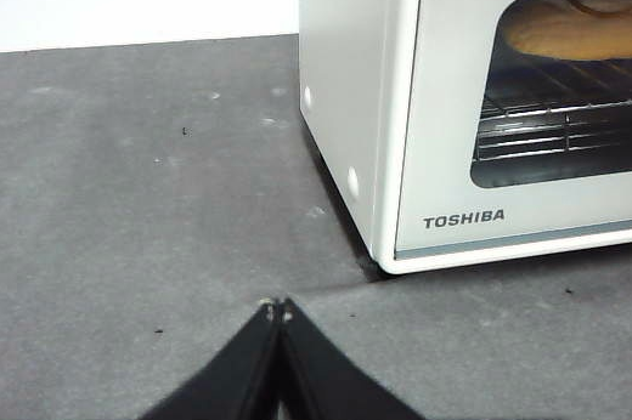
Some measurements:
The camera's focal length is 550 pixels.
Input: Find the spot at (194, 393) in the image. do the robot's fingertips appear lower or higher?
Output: Higher
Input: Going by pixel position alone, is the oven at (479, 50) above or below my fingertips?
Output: Above
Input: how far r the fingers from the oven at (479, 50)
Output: Approx. 149 mm
